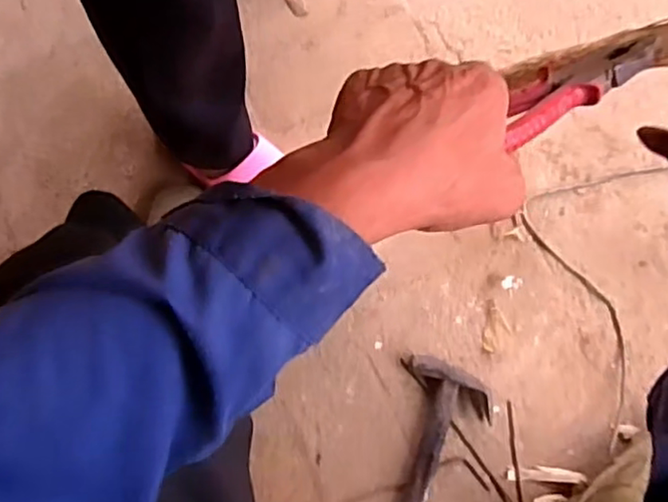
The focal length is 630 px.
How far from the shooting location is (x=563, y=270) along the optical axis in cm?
80.3

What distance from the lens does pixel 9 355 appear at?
23.4 centimetres

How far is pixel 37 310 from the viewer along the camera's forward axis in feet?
0.813

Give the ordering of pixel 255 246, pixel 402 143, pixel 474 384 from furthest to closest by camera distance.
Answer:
pixel 474 384
pixel 402 143
pixel 255 246

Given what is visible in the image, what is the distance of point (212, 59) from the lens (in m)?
0.555

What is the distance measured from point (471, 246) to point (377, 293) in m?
0.126

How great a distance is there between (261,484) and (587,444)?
0.371m

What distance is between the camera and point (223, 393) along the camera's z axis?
261 millimetres

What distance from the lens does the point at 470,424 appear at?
77.6cm

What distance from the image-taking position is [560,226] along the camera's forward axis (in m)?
0.809

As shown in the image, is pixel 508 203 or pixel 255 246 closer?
pixel 255 246

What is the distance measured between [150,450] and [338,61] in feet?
2.092

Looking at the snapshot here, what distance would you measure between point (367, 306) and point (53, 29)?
1.833 ft

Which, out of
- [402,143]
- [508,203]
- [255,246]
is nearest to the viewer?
[255,246]

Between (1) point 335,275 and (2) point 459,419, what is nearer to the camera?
(1) point 335,275

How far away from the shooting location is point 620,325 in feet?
2.618

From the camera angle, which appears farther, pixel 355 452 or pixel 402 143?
pixel 355 452

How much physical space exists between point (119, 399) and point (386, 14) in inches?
27.14

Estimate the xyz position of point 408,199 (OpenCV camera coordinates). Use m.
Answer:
(0.030, -0.023, 0.275)

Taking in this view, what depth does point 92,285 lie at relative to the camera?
0.251m

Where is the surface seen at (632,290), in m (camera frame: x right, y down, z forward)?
(0.339, 0.043, 0.800)

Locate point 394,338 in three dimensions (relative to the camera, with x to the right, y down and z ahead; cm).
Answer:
(6.8, 10.4, 78.5)

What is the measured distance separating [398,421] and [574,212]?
1.078 ft
